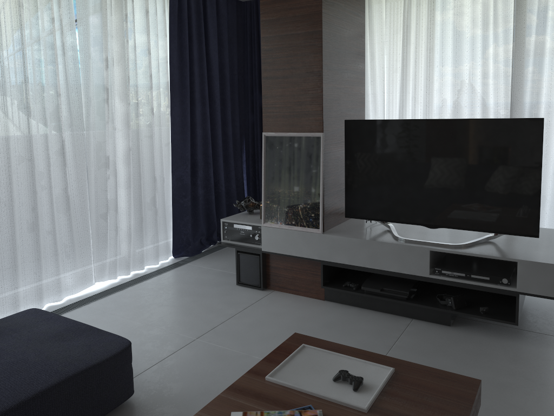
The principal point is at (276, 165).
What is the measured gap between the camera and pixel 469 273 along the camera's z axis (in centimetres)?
284

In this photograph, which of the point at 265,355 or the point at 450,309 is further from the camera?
the point at 450,309

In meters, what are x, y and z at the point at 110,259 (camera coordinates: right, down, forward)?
(-1.36, 0.77, 3.89)

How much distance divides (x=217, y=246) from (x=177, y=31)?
214 cm

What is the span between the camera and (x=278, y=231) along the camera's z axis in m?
3.51

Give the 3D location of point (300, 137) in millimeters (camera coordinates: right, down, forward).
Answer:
(167, -198, 3390)

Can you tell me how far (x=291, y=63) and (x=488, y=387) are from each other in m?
2.28

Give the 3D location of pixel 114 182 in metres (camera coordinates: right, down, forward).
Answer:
(-1.32, 0.14, 3.87)

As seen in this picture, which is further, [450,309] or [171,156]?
[171,156]

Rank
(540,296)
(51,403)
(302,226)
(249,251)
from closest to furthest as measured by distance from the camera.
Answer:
(51,403)
(540,296)
(302,226)
(249,251)

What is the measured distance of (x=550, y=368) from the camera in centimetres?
249

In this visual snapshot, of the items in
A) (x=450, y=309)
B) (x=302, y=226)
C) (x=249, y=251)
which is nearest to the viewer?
(x=450, y=309)

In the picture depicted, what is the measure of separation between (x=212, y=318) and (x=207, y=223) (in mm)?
1810

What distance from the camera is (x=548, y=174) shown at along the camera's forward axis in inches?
155

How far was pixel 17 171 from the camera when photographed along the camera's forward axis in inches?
127

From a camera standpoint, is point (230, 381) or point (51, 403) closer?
point (51, 403)

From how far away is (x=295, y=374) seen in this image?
6.06 feet

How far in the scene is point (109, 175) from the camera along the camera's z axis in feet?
12.4

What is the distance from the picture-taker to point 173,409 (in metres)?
2.20

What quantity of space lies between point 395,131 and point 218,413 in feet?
7.01

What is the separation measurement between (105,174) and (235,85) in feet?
6.28

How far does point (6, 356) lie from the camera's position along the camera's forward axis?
2.07 metres

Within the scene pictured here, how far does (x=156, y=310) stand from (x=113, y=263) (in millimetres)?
792
